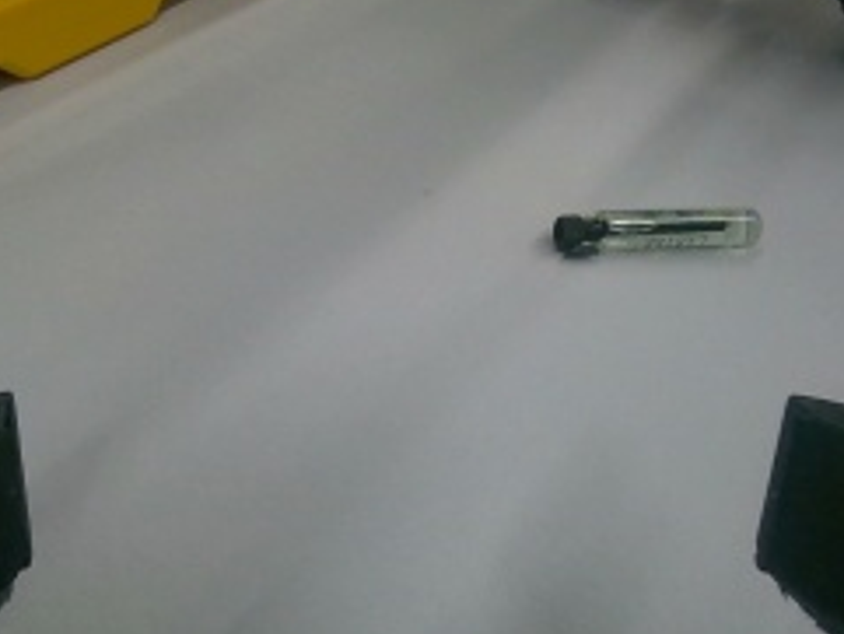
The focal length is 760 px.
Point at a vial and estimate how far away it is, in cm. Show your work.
Position in the image: (695, 225)
Opposite edges: (554, 237), (760, 223)
Apparent size = √((760 − 554)² + (237 − 223)²) = 206 px
True size ≈ 5.3 cm
Depth = focal length × true size ÷ apparent size = 760 × 5.3 ÷ 206 = 19.6 cm
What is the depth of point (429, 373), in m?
0.169
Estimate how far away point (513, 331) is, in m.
0.178
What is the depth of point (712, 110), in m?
0.236
